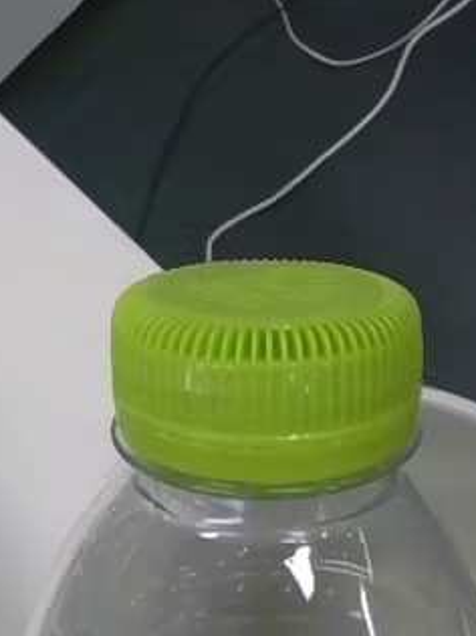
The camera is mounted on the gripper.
How much distance separates the camera from the point at (3, 503)? Give it in feet.

Approximately 1.8ft

How much distance separates the camera from the point at (33, 303)? Give it in feet.

Approximately 2.0ft

How much distance separates the camera from the point at (59, 65)? Give it in feet.

Approximately 5.7ft

How much distance separates the camera from the point at (83, 196)? Give it in feet.

Approximately 2.1ft

How much distance separates the camera from the point at (49, 87)? Give it in feet.

Approximately 5.7ft

How much distance separates the camera from the point at (85, 71)? Give it in feet.

Approximately 5.6ft

the depth at the point at (299, 188)? Give it in feet.

Approximately 4.8ft

how far is it the point at (3, 503) to the point at (49, 87)
Give it in feet.

Approximately 4.4ft

